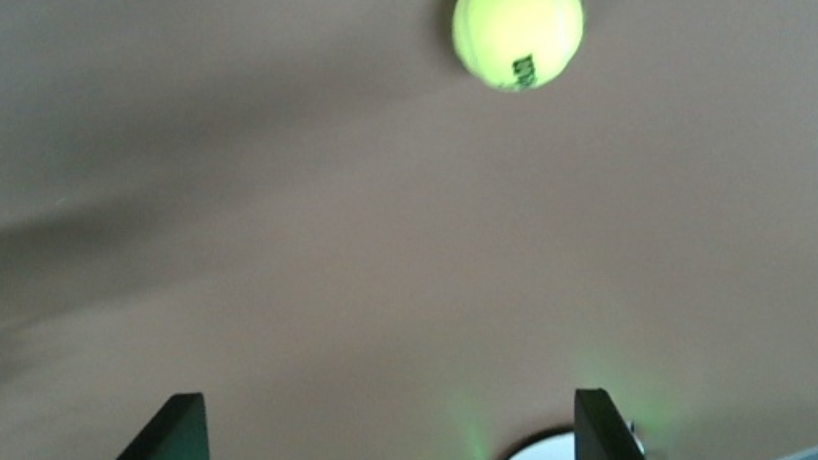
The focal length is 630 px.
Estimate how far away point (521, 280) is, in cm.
49.0
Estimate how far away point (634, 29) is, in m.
0.384
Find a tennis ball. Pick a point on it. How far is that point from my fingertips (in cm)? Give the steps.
Where the fingertips would meet: pixel (391, 400), depth ≈ 16.4 cm
Tennis ball: pixel (517, 10), depth ≈ 30.6 cm
Ahead = object depth − fingertip depth = 30.6 − 16.4 = 14.2 cm
Right of the fingertips ≈ 5.2 cm
Down from the fingertips ≈ -14.0 cm
Total distance = √(ahead² + right² + down²) = √(14.2² + 5.2² + (-14.0)²) = 20.6 cm
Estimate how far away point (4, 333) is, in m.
0.424
